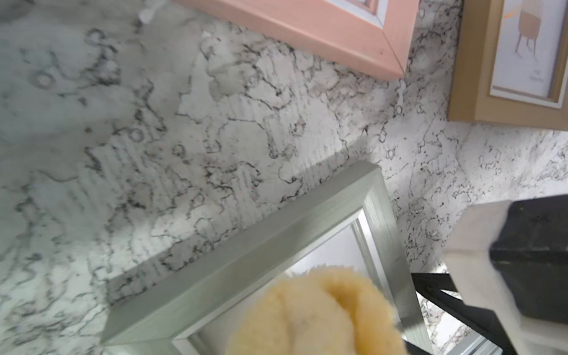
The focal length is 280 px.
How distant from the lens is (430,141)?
0.185 m

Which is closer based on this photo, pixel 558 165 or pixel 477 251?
pixel 477 251

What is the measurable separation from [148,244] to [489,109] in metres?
0.217

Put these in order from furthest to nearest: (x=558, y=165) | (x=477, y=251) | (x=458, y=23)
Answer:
(x=558, y=165) > (x=458, y=23) > (x=477, y=251)

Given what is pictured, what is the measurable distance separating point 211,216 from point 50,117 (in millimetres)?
67

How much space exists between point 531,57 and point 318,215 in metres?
0.212

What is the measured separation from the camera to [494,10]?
0.526 feet

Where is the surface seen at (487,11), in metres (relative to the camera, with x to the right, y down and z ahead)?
(0.129, -0.099, 0.160)

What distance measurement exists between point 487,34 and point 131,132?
207 mm

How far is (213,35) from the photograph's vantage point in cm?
13.2

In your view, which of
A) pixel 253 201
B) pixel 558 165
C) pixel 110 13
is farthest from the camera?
pixel 558 165

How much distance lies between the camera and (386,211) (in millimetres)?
154

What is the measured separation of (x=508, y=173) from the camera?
8.95 inches

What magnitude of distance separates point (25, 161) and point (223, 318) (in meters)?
0.095

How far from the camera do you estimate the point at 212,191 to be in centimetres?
14.4

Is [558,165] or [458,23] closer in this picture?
[458,23]

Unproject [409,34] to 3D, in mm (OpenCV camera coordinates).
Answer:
(67, -71, 141)

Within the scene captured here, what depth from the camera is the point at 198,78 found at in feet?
0.436

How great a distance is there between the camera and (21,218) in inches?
4.92

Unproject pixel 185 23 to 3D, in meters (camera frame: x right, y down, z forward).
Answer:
(-0.039, -0.060, 0.128)

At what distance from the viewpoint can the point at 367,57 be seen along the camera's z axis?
13.4 centimetres

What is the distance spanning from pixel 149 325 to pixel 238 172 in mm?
70
